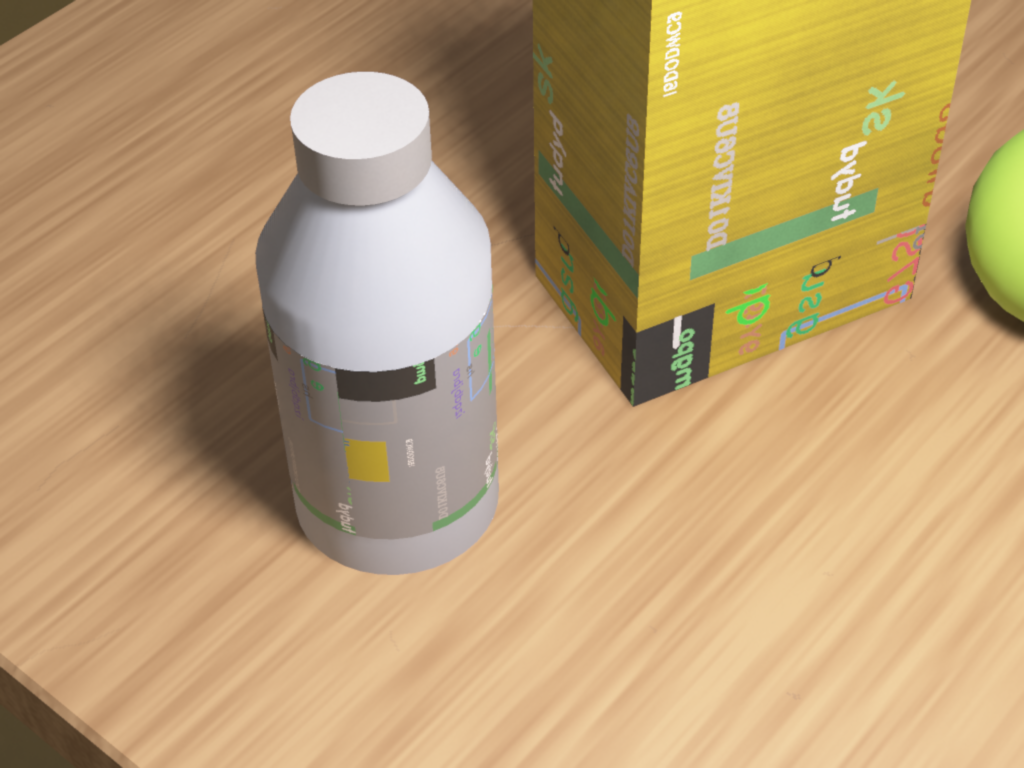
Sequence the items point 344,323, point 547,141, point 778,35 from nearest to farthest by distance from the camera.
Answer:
point 344,323, point 778,35, point 547,141

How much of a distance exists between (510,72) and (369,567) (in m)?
0.213

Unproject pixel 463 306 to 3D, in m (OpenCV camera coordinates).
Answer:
(-0.011, -0.018, 0.414)

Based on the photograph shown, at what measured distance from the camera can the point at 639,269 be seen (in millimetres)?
470

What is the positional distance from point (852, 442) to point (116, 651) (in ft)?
0.668

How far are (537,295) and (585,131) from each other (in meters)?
0.081

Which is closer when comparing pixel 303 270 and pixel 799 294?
pixel 303 270

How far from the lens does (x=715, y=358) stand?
51.1 centimetres

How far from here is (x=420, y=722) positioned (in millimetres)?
440

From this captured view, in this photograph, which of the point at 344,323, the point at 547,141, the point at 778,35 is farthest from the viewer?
the point at 547,141

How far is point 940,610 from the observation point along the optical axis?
1.510ft

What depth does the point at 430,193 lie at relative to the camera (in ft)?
1.328

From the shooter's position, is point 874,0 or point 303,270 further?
point 874,0

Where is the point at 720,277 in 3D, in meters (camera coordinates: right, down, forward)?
(0.056, -0.028, 0.487)

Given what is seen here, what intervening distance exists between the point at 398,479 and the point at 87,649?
9.1 cm

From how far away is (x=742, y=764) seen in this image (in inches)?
16.97

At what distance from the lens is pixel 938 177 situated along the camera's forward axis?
0.574 m

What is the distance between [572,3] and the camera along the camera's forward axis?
45.0 centimetres

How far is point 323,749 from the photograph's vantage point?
43.6 cm

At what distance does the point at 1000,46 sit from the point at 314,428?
12.11 inches

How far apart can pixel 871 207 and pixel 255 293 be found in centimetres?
18.2

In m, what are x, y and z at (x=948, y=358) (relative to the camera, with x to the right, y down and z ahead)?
(0.125, -0.007, 0.520)
